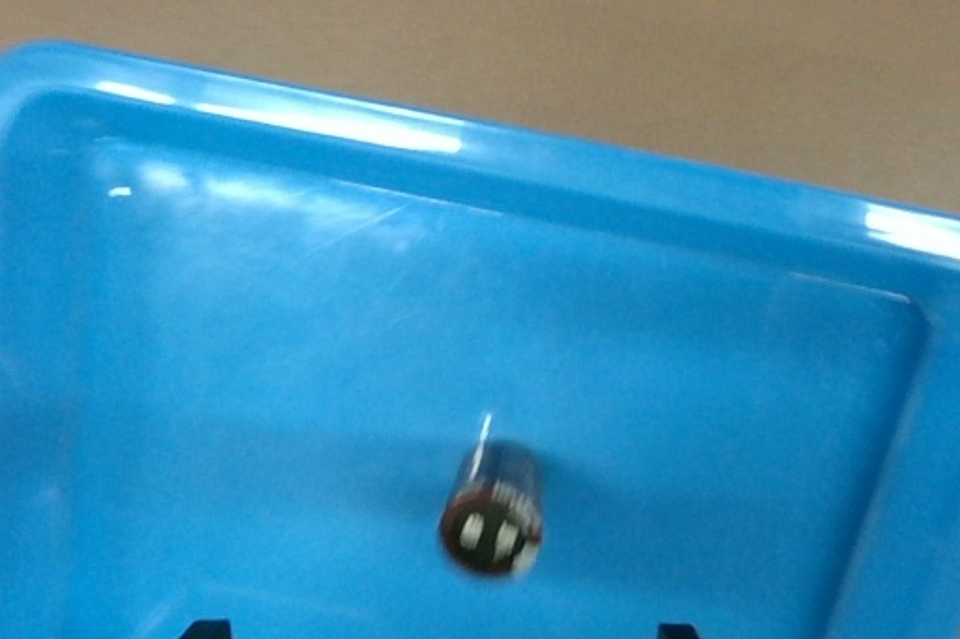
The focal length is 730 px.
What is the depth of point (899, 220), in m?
0.192
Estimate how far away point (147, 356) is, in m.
0.252
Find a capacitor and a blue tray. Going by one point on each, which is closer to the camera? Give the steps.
Capacitor: pixel (494, 510), depth ≈ 19.8 cm
Blue tray: pixel (53, 401), depth ≈ 25.4 cm
Comparison: 19.8 < 25.4
Closer: capacitor
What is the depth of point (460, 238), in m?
0.235
